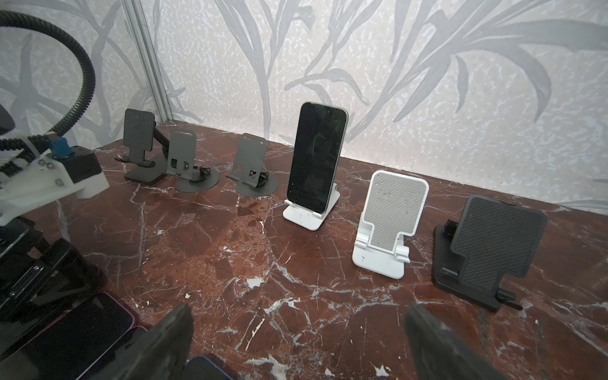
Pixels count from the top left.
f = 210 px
**How far does the white phone stand at <397, 193> lie from the point of view of this shot, in mm?**
around 266 mm

**The white phone stand at <397, 193>, relative to the gripper: left side or right side?**
right

**The dark phone at <58, 355> — how far ahead of the fingertips along the approach axis, in mm?**
around 51 mm

